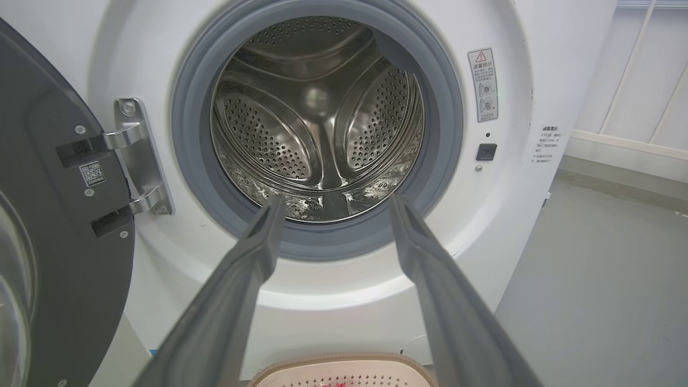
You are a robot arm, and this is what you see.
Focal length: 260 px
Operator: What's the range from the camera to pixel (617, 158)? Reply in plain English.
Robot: It's 141.1cm away.
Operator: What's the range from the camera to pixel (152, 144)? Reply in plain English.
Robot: It's 29.3cm away.
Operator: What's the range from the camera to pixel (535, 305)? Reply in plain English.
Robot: It's 69.2cm away.
